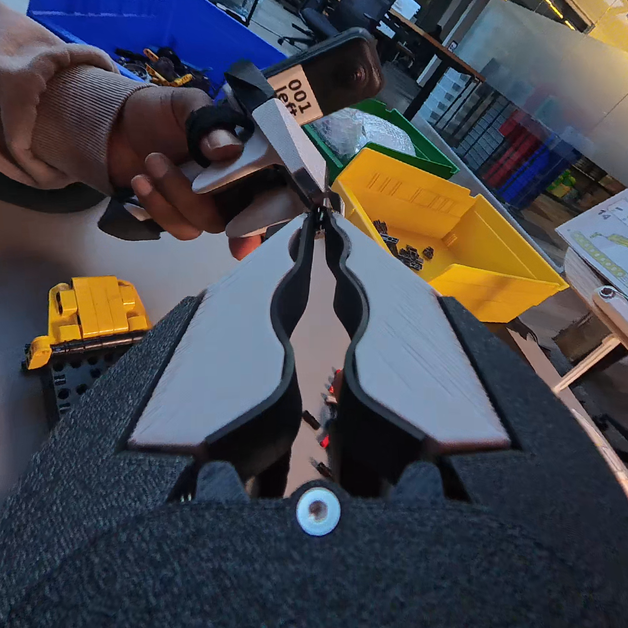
Operator: which is nearer, pixel (186, 430) or pixel (392, 208)
Reply in plain English.
Robot: Pixel (186, 430) is nearer.
Operator: which is nearer, pixel (556, 123) or pixel (444, 159)
Reply in plain English.
Robot: Pixel (444, 159) is nearer.
Operator: which is nearer, pixel (305, 236) or pixel (557, 544)
Reply in plain English.
Robot: Pixel (557, 544) is nearer.
Operator: At what distance from the camera does pixel (225, 66) appear? [cm] Reply in plain English.
Robot: 60.5 cm.
